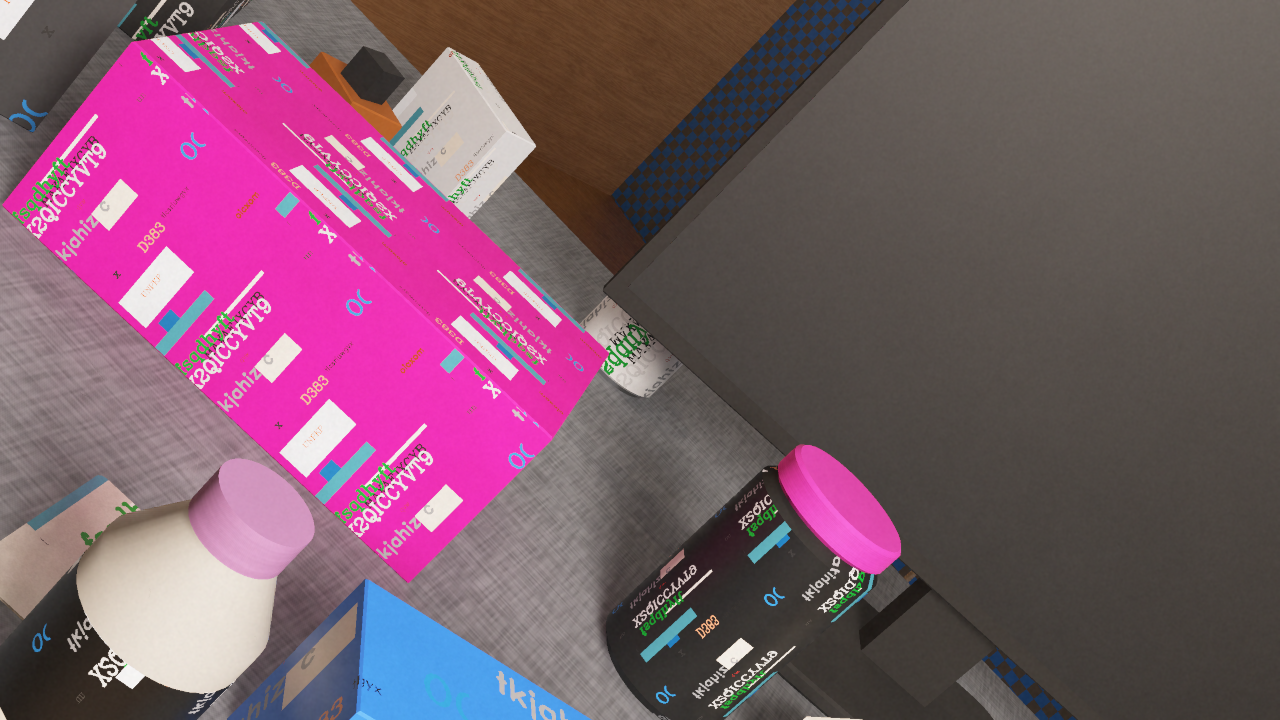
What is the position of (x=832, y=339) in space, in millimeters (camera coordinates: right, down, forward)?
(107, -11, 897)

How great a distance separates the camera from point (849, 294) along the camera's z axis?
88.7 centimetres

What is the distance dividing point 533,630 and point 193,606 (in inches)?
12.77

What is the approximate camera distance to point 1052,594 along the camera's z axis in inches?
36.94

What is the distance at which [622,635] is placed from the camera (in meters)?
0.743

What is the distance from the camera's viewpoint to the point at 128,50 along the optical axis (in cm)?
62.5

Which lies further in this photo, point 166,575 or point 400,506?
point 400,506

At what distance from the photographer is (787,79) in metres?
4.412

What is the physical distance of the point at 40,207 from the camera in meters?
0.648

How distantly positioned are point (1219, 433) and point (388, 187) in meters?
0.487

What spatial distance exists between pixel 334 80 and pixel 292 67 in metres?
0.232

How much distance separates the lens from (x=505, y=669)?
522 millimetres

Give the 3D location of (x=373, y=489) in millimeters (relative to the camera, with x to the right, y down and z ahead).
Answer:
(-109, 53, 658)

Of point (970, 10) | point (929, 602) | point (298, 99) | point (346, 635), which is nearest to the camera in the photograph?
point (346, 635)

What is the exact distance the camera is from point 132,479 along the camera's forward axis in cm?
58.2

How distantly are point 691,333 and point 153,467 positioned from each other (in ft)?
1.228

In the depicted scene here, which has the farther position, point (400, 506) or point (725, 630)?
point (725, 630)

